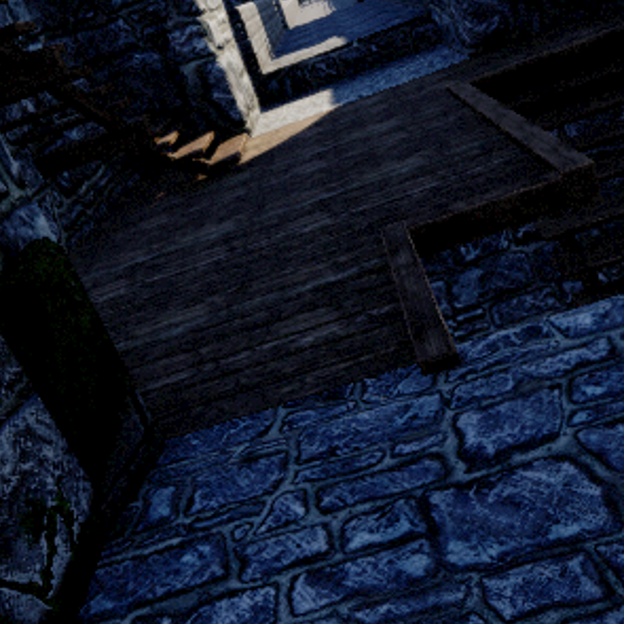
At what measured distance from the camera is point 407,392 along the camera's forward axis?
255 centimetres

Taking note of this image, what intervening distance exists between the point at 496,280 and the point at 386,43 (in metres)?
3.81

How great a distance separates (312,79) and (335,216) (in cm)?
608

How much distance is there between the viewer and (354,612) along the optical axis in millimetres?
1802

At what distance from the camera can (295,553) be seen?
2052 mm

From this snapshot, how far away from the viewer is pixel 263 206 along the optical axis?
5326mm

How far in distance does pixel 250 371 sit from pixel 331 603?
4.41ft

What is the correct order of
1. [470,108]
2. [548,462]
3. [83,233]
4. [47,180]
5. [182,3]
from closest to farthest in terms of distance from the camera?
[548,462] → [470,108] → [47,180] → [83,233] → [182,3]

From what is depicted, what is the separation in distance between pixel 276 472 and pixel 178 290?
2126 millimetres

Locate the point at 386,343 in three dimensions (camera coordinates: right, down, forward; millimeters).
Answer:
(310, 120, 2861)

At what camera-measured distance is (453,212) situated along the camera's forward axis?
12.3ft

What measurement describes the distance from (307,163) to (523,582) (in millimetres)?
4787

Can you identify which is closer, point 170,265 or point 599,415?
point 599,415

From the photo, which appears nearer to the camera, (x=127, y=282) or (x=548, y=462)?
(x=548, y=462)

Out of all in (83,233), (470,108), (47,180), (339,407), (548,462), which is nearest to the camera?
(548,462)

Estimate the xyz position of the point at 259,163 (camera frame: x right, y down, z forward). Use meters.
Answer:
(-0.54, -1.52, 6.72)

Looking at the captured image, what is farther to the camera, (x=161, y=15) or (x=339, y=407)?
(x=161, y=15)

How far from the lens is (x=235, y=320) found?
3587mm

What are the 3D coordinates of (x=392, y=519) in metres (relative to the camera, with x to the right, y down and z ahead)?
(0.23, 0.59, 2.03)

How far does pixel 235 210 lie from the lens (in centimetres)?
549

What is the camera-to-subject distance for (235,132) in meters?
8.04

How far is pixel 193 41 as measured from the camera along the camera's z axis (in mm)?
7494

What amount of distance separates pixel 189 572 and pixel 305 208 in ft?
10.4
